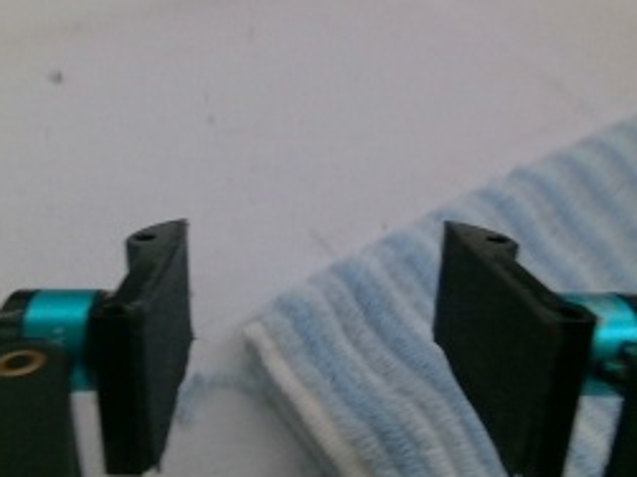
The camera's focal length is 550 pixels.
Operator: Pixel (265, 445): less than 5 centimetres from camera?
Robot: no
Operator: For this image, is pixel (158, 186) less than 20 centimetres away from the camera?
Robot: yes
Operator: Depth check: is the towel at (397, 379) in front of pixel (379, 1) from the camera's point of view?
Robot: yes
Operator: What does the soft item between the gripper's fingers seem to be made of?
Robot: It seems to be made of a soft, fuzzy fabric like terry cloth.
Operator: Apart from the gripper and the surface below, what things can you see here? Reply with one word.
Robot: Towel
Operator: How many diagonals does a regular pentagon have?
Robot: A regular pentagon has five diagonals.
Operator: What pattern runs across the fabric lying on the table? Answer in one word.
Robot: Stripes
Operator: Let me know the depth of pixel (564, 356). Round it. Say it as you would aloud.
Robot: seven centimetres
